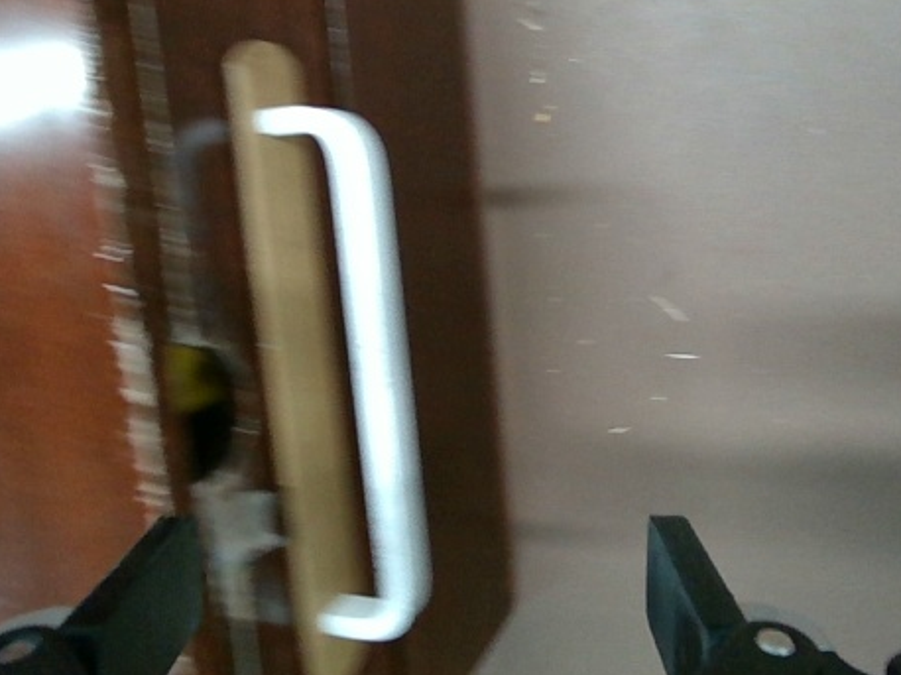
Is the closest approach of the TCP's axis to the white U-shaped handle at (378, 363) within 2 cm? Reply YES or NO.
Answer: NO
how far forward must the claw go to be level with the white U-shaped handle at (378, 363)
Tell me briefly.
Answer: 5.0 cm along the approach axis.
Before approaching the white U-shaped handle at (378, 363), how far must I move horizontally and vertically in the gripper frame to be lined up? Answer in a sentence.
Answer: The gripper should go 1.6 cm to the left and 2.8 cm up.
